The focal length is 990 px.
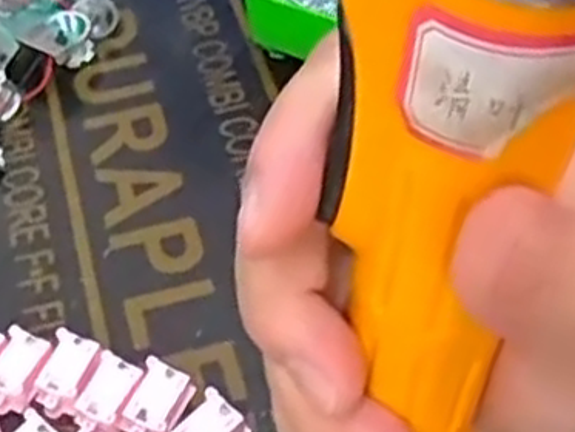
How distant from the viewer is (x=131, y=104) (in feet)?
1.496

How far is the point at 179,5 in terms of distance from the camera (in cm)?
50.1

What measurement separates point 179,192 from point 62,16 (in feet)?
0.370

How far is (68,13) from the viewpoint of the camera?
0.470 m

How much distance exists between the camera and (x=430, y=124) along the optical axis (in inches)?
6.32

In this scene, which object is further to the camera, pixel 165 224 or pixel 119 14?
pixel 119 14

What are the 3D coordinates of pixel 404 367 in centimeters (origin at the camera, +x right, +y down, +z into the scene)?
(2.3, 3.1, 20.2)

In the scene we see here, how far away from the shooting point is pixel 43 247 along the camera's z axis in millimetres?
405

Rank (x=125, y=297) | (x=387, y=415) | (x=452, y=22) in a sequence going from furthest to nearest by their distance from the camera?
(x=125, y=297)
(x=387, y=415)
(x=452, y=22)

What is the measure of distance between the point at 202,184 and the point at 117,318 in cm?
7.5

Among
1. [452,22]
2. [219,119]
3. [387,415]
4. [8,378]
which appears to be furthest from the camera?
[219,119]

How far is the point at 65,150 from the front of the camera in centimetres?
43.7

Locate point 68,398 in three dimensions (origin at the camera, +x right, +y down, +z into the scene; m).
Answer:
(-0.077, 0.065, 0.347)

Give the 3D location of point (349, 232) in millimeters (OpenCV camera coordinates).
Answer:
(12, 3, 190)

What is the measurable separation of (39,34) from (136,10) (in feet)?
0.192

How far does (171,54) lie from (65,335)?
6.64 inches

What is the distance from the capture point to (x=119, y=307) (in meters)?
0.387

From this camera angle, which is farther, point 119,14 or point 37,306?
point 119,14

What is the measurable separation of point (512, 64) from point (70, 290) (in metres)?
0.275

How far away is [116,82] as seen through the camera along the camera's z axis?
18.30 inches

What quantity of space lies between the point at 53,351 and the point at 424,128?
0.235 metres

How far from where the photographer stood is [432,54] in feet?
0.505
